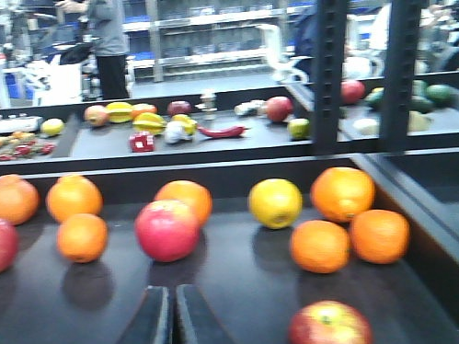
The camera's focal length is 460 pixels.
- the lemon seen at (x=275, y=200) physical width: 8.8 cm
